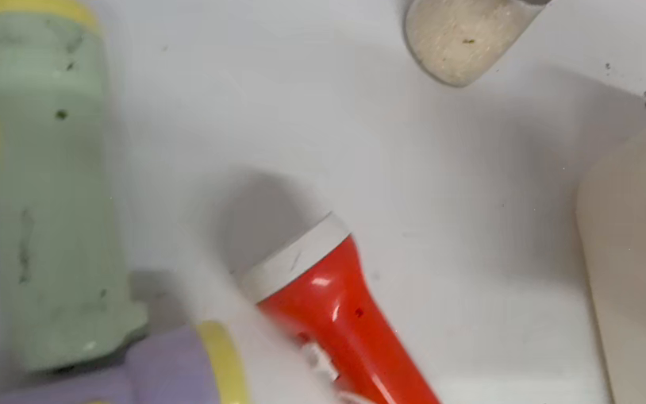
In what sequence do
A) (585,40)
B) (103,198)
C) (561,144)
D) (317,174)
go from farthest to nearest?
(585,40) → (561,144) → (317,174) → (103,198)

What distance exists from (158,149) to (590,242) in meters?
0.260

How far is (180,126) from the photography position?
0.255 meters

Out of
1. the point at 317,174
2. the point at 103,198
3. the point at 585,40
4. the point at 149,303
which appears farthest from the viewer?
the point at 585,40

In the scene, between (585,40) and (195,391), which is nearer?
(195,391)

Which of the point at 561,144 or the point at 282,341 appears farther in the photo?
the point at 561,144

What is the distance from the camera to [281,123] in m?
0.278

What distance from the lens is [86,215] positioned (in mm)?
192

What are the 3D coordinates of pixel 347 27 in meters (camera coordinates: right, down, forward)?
(0.016, -0.097, 0.319)

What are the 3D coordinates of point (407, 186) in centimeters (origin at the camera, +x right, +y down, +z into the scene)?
(4.9, -0.8, 30.0)

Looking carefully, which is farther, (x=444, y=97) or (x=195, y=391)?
(x=444, y=97)

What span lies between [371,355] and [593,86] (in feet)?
1.055

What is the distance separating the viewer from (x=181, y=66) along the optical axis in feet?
0.873

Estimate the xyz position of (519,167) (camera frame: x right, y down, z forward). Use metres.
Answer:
(0.133, -0.022, 0.345)

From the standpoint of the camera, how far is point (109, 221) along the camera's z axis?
197mm

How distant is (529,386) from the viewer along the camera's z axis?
289 millimetres

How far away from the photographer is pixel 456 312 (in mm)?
285

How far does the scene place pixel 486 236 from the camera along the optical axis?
31.2cm

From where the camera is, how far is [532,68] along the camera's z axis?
38.8 cm

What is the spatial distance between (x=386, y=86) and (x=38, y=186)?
192 millimetres

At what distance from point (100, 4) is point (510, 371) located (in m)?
0.268

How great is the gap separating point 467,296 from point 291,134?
0.416 ft

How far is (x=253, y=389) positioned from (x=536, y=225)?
0.205m
